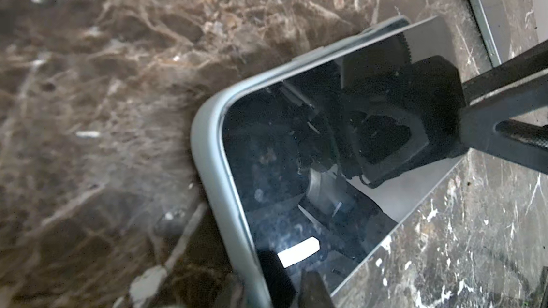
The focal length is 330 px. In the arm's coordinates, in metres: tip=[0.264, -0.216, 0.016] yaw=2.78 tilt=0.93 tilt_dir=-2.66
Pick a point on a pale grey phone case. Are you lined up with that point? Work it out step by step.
Pale grey phone case: at (210, 158)
Where the gripper would land if lowered straight down: (269, 295)
Error right in the picture ≈ -0.020 m
Error up in the picture ≈ 0.036 m
Picture right, in the arm's axes = (cos(yaw), sin(yaw)) = (cos(2.78), sin(2.78)) = (-0.935, 0.354)
Picture up, in the arm's axes = (-sin(yaw), cos(yaw)) = (-0.354, -0.935)
Move = error right · picture right + error up · picture up = -0.020 · (-0.935, 0.354) + 0.036 · (-0.354, -0.935) = (0.006, -0.041) m
Target = tip + move = (0.264, -0.216) + (0.006, -0.041) = (0.270, -0.257) m
Length of the move = √(0.006² + (-0.041)²) = 0.041 m
Lined up (within 0.02 m)? 0.041 ≥ 0.02, so no
